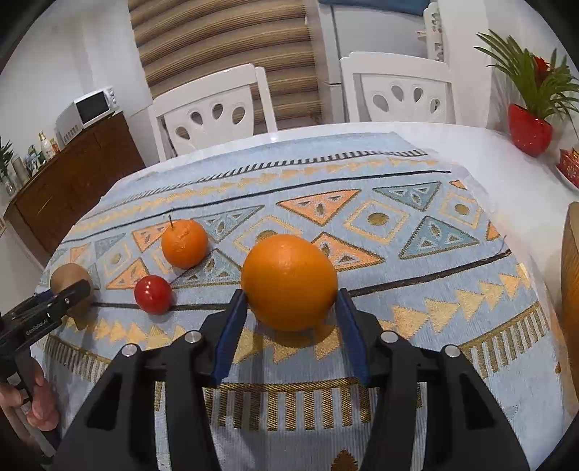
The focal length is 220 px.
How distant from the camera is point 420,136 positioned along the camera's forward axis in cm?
34.4

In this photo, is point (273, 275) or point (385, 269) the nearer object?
point (273, 275)

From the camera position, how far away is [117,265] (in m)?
0.21

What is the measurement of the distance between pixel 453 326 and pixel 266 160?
30.6 centimetres

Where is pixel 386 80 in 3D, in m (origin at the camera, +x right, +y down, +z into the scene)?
(0.252, -0.412, 0.431)

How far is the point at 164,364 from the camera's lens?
0.200ft

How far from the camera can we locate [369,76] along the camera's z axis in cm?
42.9

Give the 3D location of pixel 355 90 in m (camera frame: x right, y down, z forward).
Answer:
(0.165, -0.375, 0.454)

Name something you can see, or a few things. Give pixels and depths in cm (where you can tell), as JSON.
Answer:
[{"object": "stem", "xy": [170, 222]}, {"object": "bowl", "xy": [571, 290]}, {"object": "small red tomato", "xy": [153, 294], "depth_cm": 14.6}, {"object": "green plant", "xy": [530, 125]}]

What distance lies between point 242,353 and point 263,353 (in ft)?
0.05

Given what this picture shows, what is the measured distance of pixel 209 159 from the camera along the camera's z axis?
15.06 inches

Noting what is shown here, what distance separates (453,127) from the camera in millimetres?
383

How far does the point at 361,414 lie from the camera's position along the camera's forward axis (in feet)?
0.30

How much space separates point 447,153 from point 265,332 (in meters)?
0.38

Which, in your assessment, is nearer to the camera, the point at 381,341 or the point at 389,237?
the point at 381,341

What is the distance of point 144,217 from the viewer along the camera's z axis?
0.861ft

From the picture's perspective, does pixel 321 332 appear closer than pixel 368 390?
No

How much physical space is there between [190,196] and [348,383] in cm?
26.9
